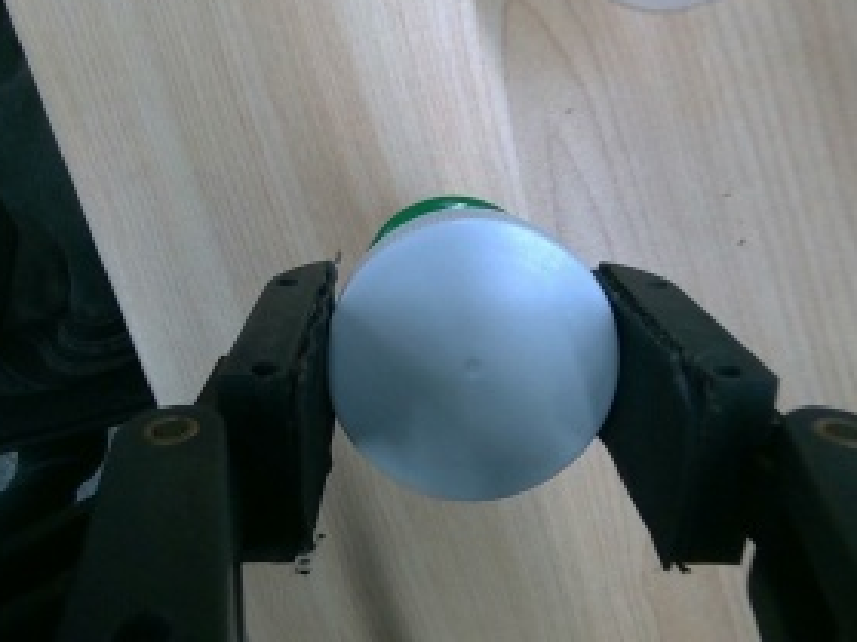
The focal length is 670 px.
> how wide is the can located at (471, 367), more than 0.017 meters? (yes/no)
yes
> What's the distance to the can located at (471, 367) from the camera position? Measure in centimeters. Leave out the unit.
8.5
